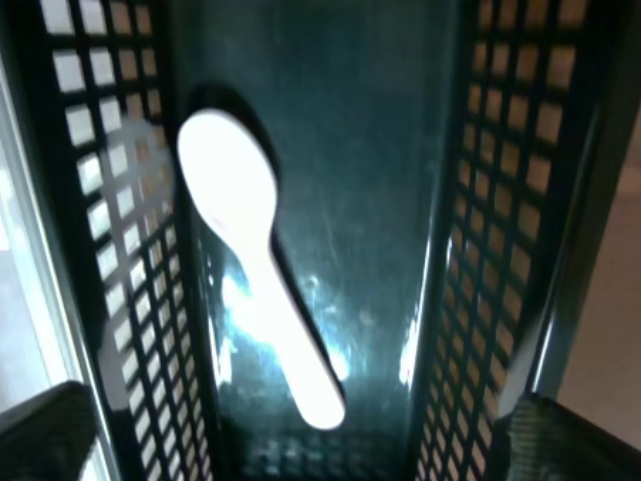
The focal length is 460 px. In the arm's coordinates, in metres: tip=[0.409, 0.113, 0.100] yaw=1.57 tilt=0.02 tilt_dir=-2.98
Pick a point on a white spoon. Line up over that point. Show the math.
White spoon: pixel (226, 168)
Spot straight below the gripper: (302, 235)
Error right in the image ~ -0.029 m
Error up in the image ~ 0.030 m
Image right, in the arm's axes = (cos(yaw), sin(yaw)) = (cos(1.57), sin(1.57)) = (0.001, 1.000)
Image up, in the arm's axes = (-sin(yaw), cos(yaw)) = (-1.000, 0.001)
Move = error right * image right + error up * image up = -0.029 * (0.001, 1.000) + 0.030 * (-1.000, 0.001) = (-0.030, -0.029) m
Goal = tip + move = (0.409, 0.113) + (-0.030, -0.029) = (0.379, 0.084) m
Length of the move = sqrt((-0.030)**2 + (-0.029)**2) = 0.042 m
Lined up already (within 0.02 m)? 0.042 >= 0.02, so no
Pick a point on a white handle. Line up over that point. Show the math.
White handle: pixel (302, 362)
Spot straight below the gripper: (302, 235)
Error right in the image ~ 0.000 m
Error up in the image ~ -0.061 m
Image right, in the arm's axes = (cos(yaw), sin(yaw)) = (cos(1.57), sin(1.57)) = (0.001, 1.000)
Image up, in the arm's axes = (-sin(yaw), cos(yaw)) = (-1.000, 0.001)
Move = error right * image right + error up * image up = 0.000 * (0.001, 1.000) + (-0.061) * (-1.000, 0.001) = (0.061, 0.000) m
Goal = tip + move = (0.409, 0.113) + (0.061, 0.000) = (0.470, 0.113) m
Length of the move = sqrt(0.061**2 + 0.000**2) = 0.061 m
Lined up already (within 0.02 m)? 0.061 >= 0.02, so no
